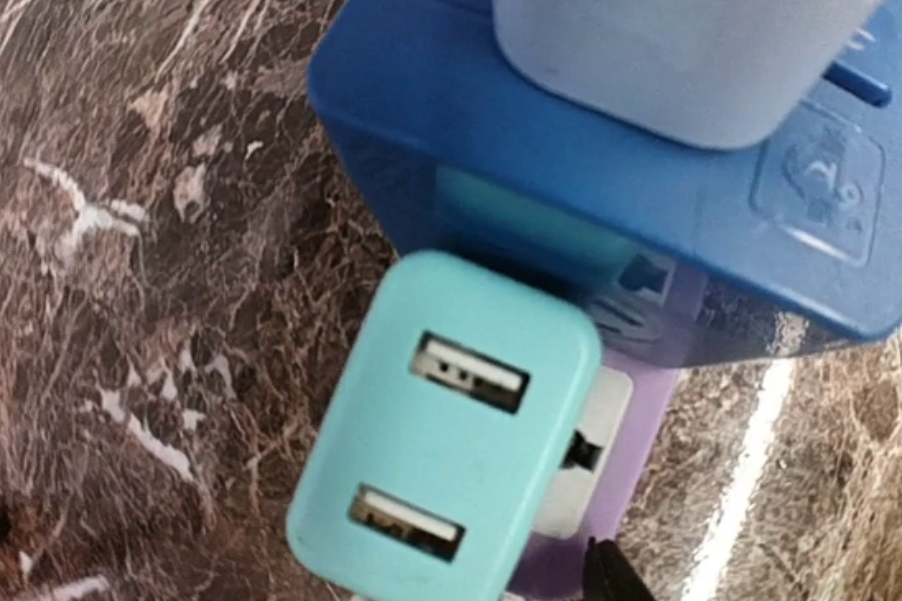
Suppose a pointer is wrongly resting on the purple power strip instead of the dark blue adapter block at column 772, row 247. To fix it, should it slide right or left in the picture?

Right

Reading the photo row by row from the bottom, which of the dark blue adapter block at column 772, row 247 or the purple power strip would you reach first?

The purple power strip

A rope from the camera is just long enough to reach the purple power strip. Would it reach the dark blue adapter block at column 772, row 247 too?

Yes

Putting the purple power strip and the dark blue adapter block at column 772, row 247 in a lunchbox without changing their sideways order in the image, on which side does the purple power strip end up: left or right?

Left

